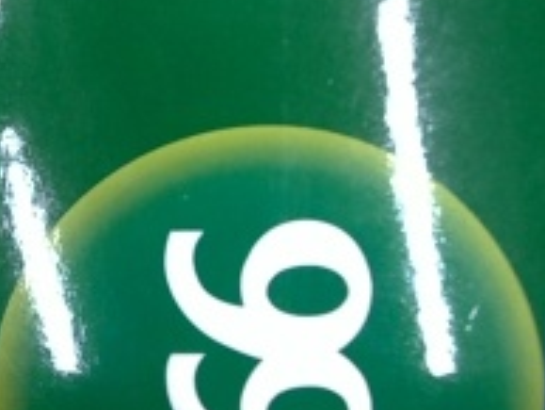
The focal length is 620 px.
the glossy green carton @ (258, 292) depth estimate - 2.5 inches
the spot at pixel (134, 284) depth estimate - 2.5 inches
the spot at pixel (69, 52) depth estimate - 2.5 inches
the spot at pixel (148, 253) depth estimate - 2.5 inches
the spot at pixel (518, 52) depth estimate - 2.8 inches
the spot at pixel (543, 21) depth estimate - 2.8 inches
